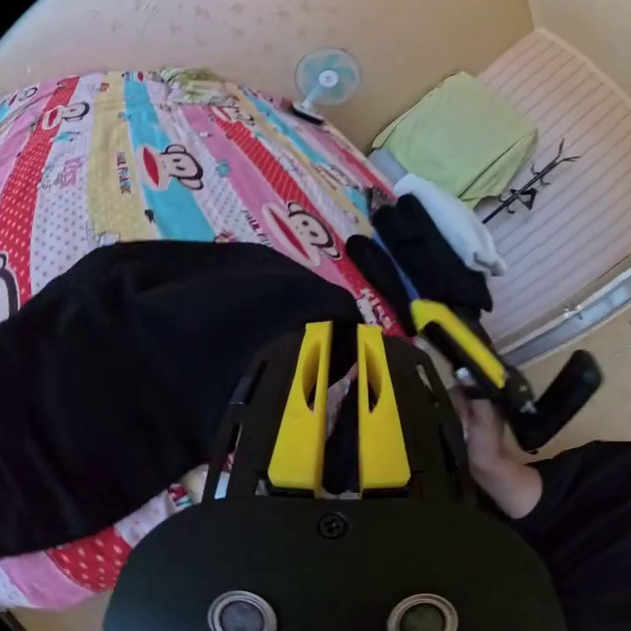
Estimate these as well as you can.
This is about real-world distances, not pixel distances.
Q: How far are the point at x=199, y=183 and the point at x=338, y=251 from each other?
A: Roughly 16.3 inches.
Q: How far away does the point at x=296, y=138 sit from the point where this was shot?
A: Roughly 41.4 inches.
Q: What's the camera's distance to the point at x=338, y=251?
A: Roughly 26.8 inches.
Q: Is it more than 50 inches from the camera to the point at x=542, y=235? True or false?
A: True.
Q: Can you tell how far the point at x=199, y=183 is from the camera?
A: Roughly 22.0 inches.
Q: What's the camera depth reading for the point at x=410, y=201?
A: Roughly 25.7 inches.
